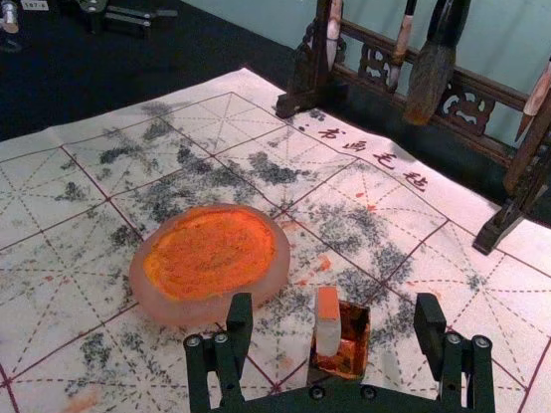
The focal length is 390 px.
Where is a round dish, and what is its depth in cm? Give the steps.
Position in the image: (206, 255)
Endpoints: (136, 297), (281, 230)
Span in the image = sqrt((281 - 136)^2 + (297 - 230)^2) = 160 px
True span: about 10.3 cm
Distance from the camera = focal length * true span / span in the image = 390 * 10.3 / 160 = 25.1 cm
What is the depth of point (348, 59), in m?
0.517
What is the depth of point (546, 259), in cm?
29.7
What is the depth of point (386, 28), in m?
0.488
